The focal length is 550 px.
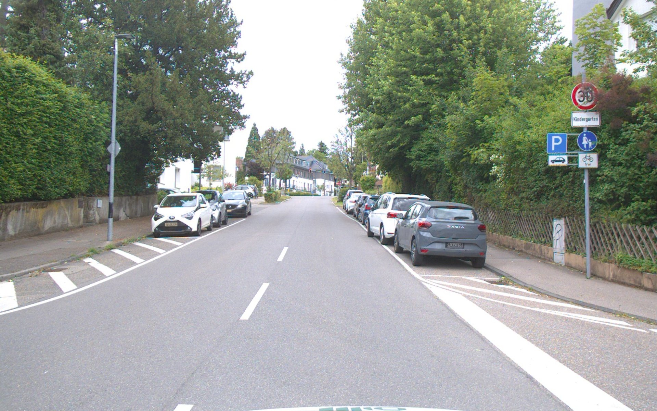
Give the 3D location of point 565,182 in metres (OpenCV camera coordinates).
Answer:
(5.61, -0.47, 13.39)

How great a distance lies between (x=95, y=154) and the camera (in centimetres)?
1979

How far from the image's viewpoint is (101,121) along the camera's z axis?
19869 mm

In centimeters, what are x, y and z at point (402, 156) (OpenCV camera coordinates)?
(401, -257, 3229)

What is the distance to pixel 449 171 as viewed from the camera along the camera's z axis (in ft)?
83.5

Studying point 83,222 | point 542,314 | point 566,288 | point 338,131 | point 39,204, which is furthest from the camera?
point 338,131

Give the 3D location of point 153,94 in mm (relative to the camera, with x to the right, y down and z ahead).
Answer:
(-7134, -4057, 21906)

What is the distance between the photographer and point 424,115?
28.2 metres

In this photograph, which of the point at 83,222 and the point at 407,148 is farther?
the point at 407,148

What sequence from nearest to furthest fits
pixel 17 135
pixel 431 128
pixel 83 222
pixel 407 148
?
pixel 17 135 < pixel 83 222 < pixel 431 128 < pixel 407 148

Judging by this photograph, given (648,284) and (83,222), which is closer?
(648,284)

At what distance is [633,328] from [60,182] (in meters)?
16.8

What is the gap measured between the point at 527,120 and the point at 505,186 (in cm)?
327

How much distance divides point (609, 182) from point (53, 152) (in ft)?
51.4

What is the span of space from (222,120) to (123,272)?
1432cm

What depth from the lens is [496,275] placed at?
12.2 m

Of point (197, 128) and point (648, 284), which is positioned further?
point (197, 128)

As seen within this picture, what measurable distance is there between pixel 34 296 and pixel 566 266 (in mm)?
11151

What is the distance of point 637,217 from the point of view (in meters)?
11.6

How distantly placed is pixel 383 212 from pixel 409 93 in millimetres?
10816

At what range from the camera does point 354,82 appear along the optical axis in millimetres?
31986

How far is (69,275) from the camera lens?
436 inches

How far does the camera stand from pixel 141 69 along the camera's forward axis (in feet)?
80.5
